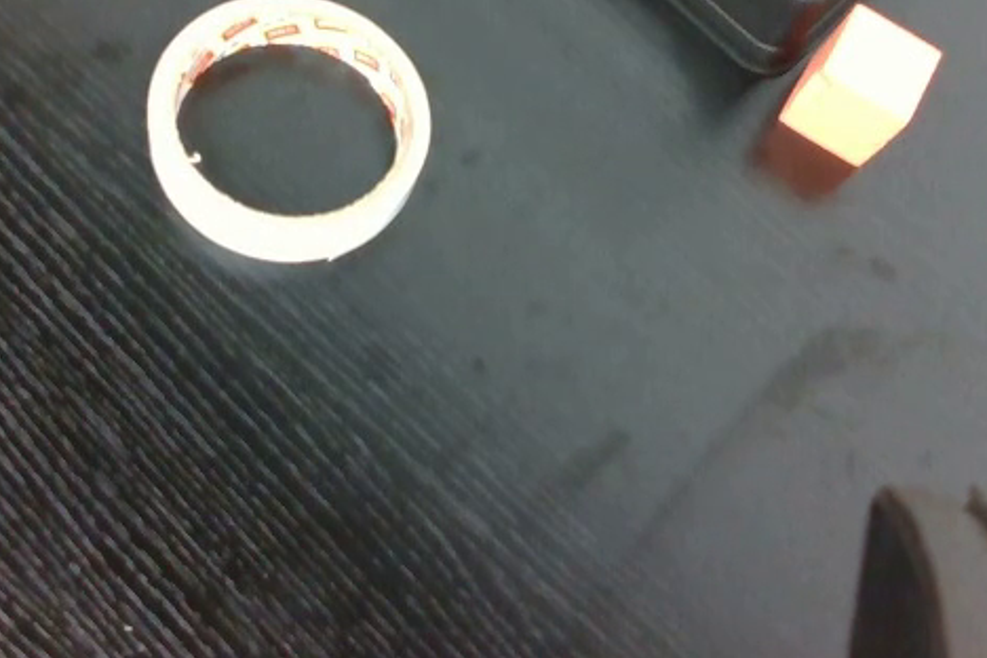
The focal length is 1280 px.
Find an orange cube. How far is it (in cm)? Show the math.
Position in the image: (857, 83)
Endpoints: (823, 151), (898, 26)
Span in the image = √((898 - 823)² + (151 - 26)²) = 146 px
Real span ≈ 5.2 cm
Distance from the camera = focal length · real span / span in the image = 1280 · 5.2 / 146 = 45.6 cm
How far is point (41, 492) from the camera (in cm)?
38.3
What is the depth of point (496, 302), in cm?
43.4
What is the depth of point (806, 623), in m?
0.41
